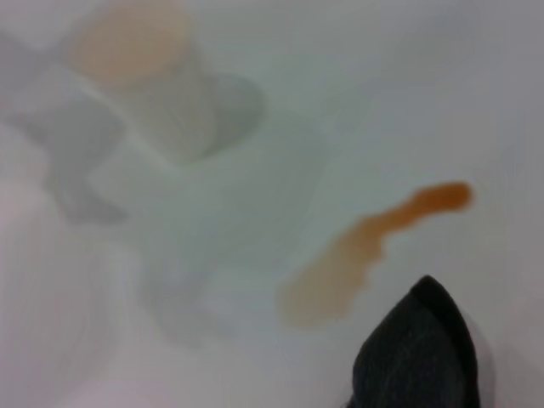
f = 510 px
I'm trying to tell which is farther from the camera, pixel <460, 291> or pixel <47, 80>. Reply in plain English.
Answer: I'd go with pixel <47, 80>.
Please give distance of pixel <376, 293> from pixel <460, 291>. Reply in plain English.
Answer: Estimated: 1.7 inches.
Depth estimate for pixel <94, 48>, please. Reply in plain English.
Answer: Approximately 12.0 inches.
In terms of distance from the camera, does pixel <8, 58> exceed pixel <385, 161>?
Answer: Yes
Distance of pixel <132, 368> from the lens? Reply in plain English.
Answer: Around 11.2 inches.
What is the direct line distance between pixel <47, 80> and pixel <94, 48>? Reply in plain English.
Answer: They're about 6.2 inches apart.
